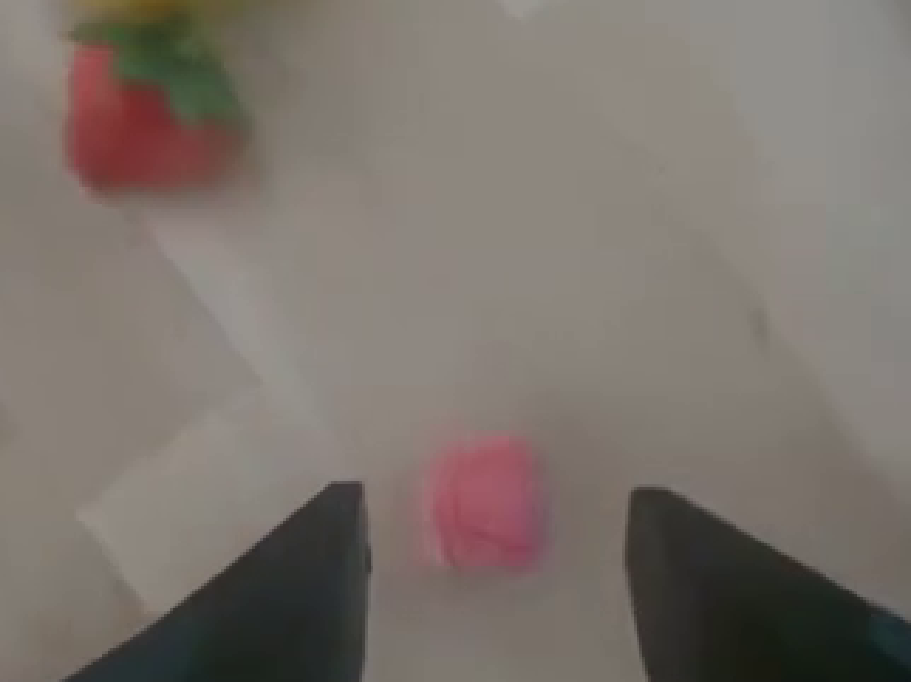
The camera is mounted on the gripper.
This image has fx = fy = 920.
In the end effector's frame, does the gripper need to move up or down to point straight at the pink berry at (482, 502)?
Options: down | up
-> down
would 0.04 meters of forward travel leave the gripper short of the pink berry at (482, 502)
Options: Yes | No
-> Yes
